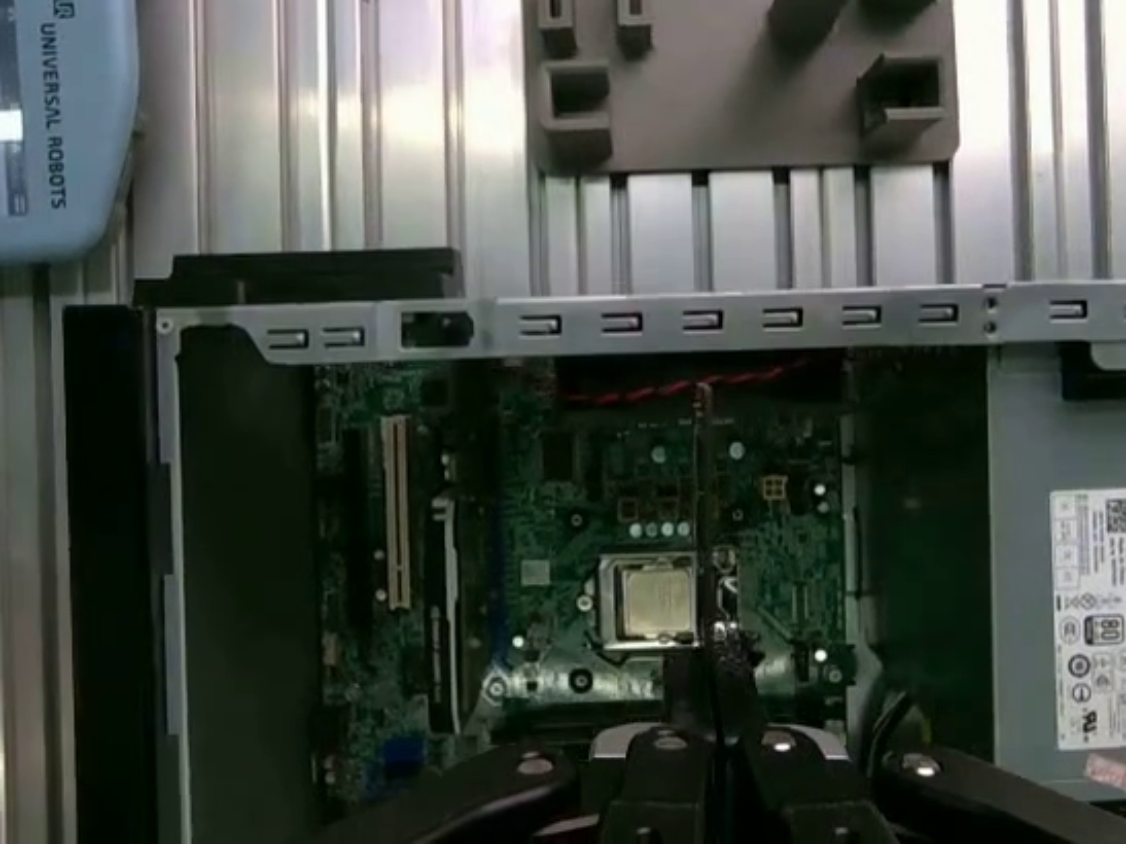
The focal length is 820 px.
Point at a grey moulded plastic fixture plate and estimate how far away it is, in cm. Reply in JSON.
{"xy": [744, 11], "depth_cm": 39.0}
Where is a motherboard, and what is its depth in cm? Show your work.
Pixel: (515, 556)
Endpoints: (321, 590), (844, 576)
Size in the image = sqrt((844 - 321)^2 + (590 - 576)^2) = 523 px
Physical size ≈ 24.2 cm
Distance = focal length * physical size / size in the image = 820 * 24.2 / 523 = 37.9 cm
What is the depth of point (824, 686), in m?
0.38
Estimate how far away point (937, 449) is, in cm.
28.2
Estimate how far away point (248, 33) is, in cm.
38.9
